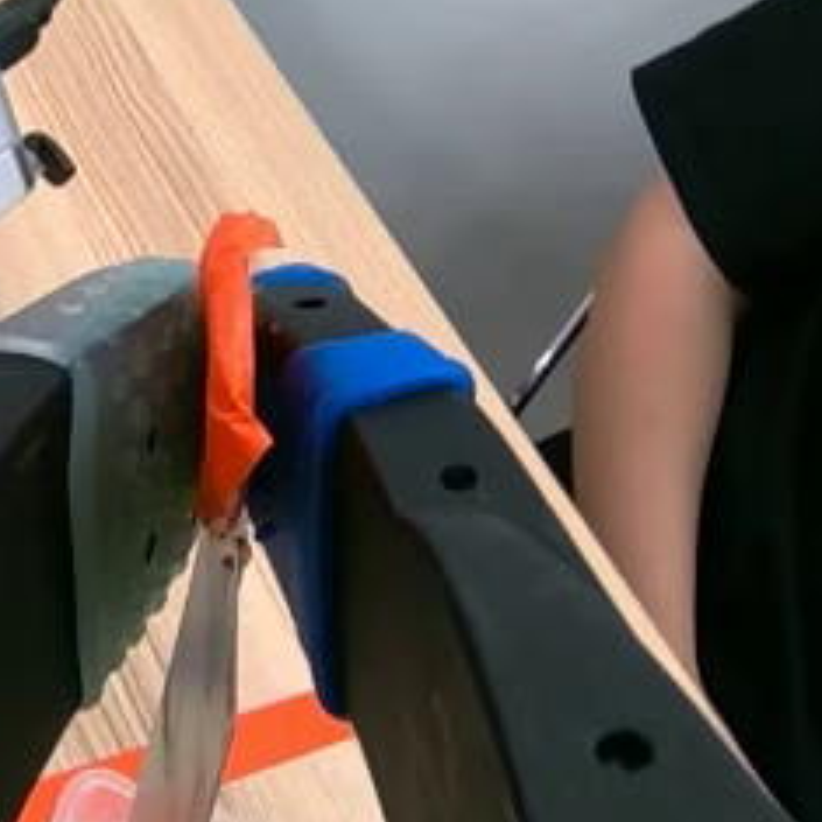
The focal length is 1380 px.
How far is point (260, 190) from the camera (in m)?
0.650
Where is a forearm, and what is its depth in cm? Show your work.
Pixel: (662, 327)
Edges: (577, 414), (712, 430)
Apparent span = √((712 - 577)² + (430 - 414)²) = 136 px
Physical span ≈ 7.3 cm
Depth = focal length · physical span / apparent span = 1380 · 7.3 / 136 = 74.1 cm
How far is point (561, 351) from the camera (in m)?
0.889
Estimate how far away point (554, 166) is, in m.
1.003
